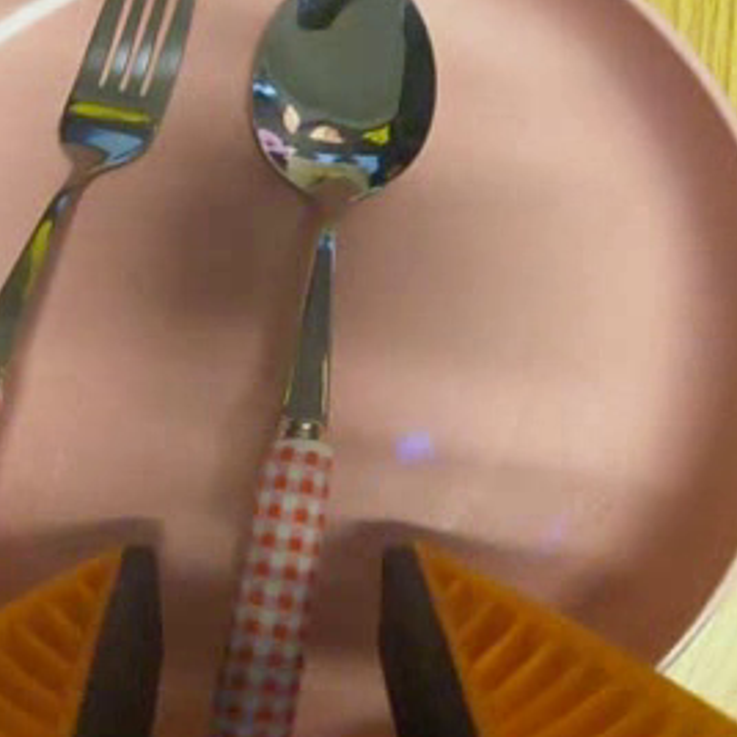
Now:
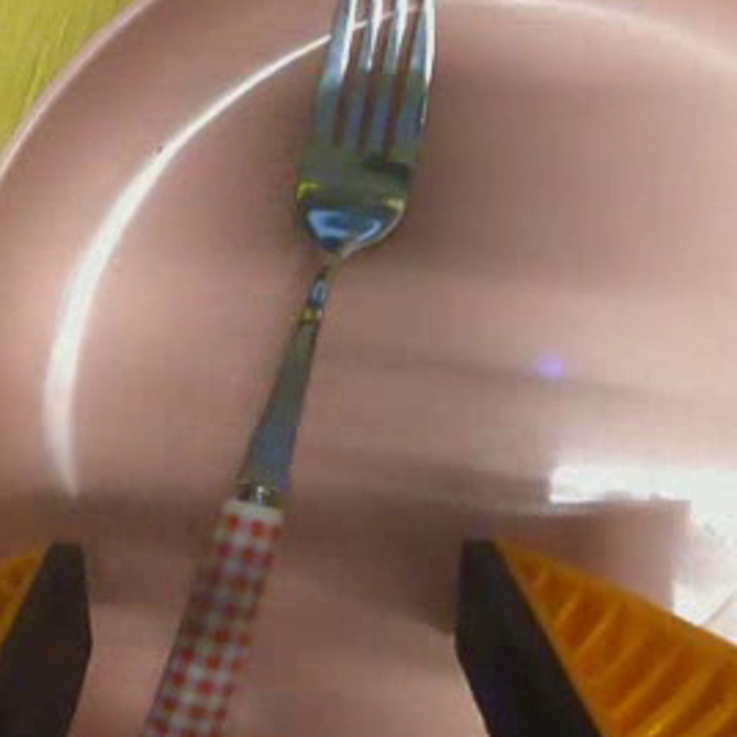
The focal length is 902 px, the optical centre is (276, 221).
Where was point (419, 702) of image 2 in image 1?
hidden
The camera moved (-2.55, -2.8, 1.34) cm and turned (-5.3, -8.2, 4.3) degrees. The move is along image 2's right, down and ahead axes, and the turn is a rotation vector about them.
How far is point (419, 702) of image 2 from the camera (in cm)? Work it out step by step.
In image 1: hidden, so can't triangulate
Estimated depth ≈ 14.6 cm
